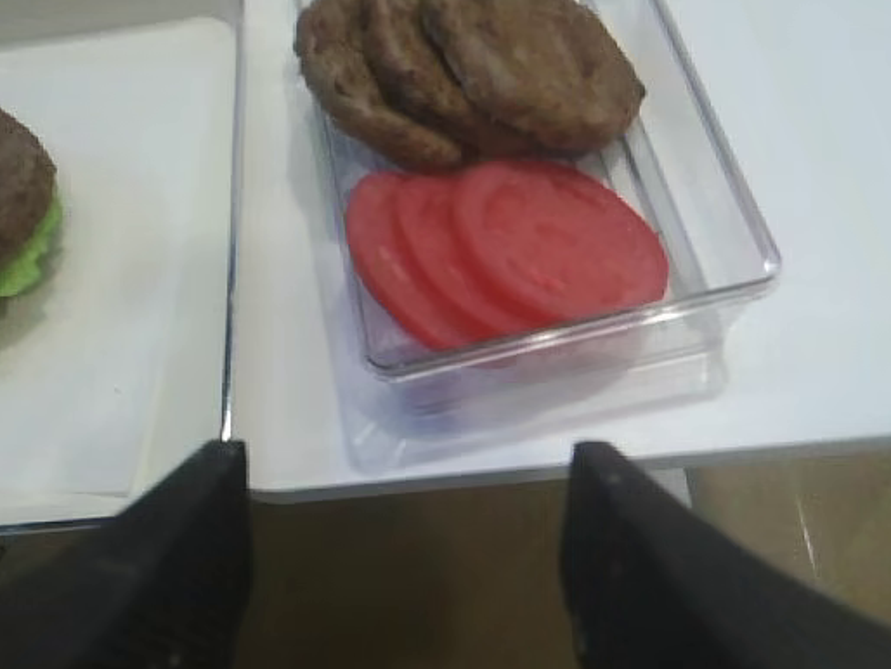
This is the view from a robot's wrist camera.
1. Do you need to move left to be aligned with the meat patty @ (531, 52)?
no
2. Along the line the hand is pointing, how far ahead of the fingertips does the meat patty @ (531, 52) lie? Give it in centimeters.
approximately 22.2cm
